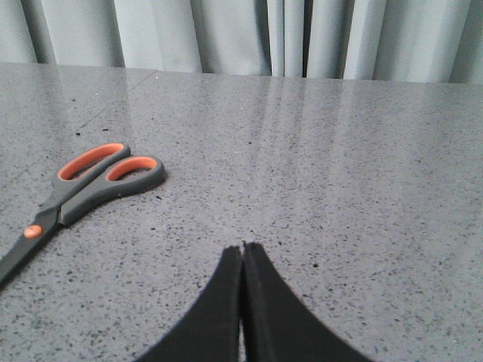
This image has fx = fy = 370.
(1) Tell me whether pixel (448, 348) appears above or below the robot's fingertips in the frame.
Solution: below
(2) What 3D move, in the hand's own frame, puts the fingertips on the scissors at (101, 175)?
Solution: 10.9 centimetres to the left; 3.1 centimetres down; 17.1 centimetres forward
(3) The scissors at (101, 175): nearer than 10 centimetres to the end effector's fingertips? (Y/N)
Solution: N
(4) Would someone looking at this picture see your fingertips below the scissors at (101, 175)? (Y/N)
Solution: Y
